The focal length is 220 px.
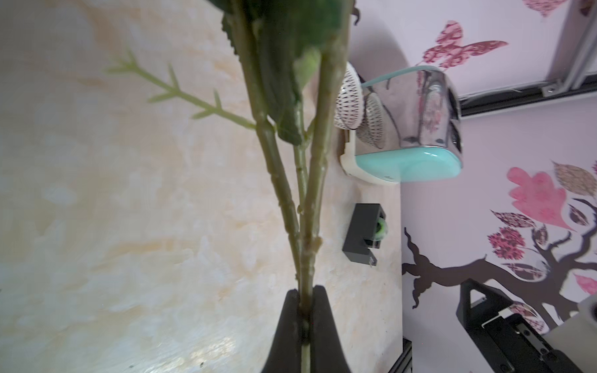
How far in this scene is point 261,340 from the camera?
11.64 inches

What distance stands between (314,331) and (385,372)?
2.314 ft

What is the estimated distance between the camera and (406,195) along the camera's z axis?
32.93 inches

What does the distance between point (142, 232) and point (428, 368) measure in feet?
3.061

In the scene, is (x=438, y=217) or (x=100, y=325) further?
(x=438, y=217)

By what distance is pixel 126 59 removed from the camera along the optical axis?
191mm

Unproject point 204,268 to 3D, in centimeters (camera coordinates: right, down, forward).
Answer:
(-9.9, 8.1, 24.1)

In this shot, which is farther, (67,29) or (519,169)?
(519,169)

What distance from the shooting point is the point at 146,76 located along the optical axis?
0.202m

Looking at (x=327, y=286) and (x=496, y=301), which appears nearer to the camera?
(x=496, y=301)

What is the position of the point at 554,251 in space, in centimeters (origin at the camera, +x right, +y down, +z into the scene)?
(67.2, 15.9, 58.1)

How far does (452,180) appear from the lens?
745 millimetres

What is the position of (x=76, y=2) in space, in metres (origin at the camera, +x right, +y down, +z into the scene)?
(-0.171, -0.133, 0.168)

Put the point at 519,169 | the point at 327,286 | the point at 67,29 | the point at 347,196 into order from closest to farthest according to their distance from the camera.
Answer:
the point at 67,29 → the point at 327,286 → the point at 347,196 → the point at 519,169

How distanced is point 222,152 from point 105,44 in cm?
12.8

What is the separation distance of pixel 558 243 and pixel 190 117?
35.03 inches

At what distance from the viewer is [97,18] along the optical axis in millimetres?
178

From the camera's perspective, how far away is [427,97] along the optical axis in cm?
37.7

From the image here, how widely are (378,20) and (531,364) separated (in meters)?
0.561

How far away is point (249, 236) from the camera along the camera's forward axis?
286mm

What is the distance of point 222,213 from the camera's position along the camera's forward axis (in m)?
0.258

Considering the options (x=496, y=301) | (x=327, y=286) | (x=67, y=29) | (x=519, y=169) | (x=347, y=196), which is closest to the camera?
(x=67, y=29)

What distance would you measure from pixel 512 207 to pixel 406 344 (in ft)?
1.703
